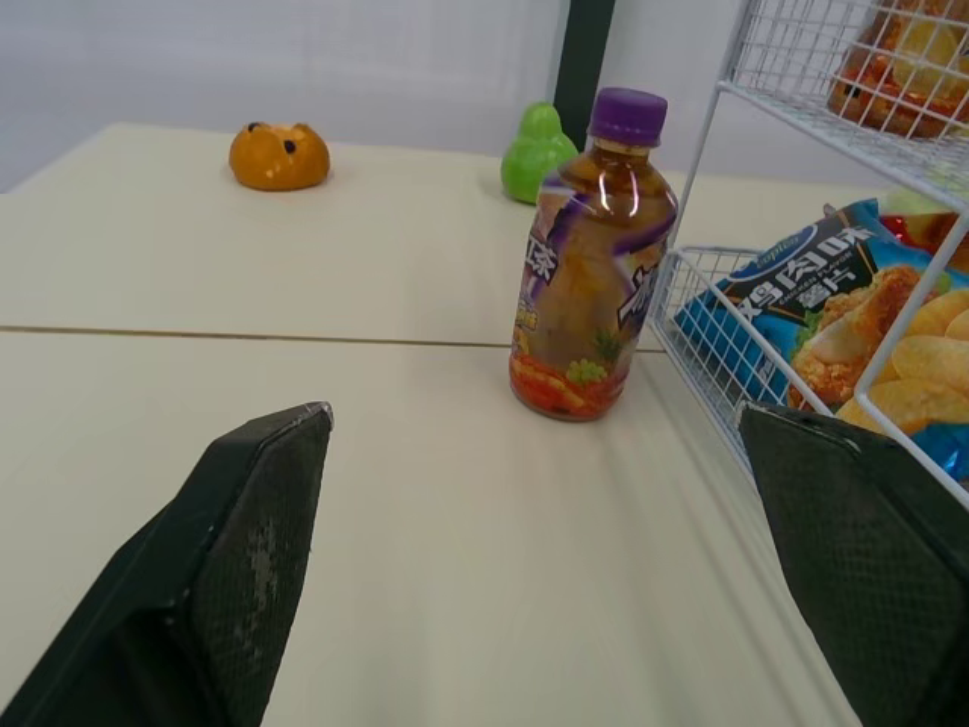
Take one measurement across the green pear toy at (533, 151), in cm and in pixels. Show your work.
Real size: about 7.5 cm
Edges: (503, 186), (559, 123)
Size in the image = sqrt((559 - 503)^2 + (186 - 123)^2) = 84 px
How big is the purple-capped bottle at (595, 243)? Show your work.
Real size: about 15.2 cm
Edges: (544, 412), (642, 92)
Size in the image = sqrt((642 - 544)^2 + (412 - 92)^2) = 335 px
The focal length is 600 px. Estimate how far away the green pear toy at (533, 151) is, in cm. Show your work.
Distance = focal length * real size / size in the image = 600 * 7.5 / 84 = 53.6 cm
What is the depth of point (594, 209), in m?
0.246
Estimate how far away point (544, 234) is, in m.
0.263
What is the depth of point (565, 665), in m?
0.201
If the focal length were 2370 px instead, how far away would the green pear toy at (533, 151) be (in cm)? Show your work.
Distance = focal length * real size / size in the image = 2370 * 7.5 / 84 = 211.6 cm
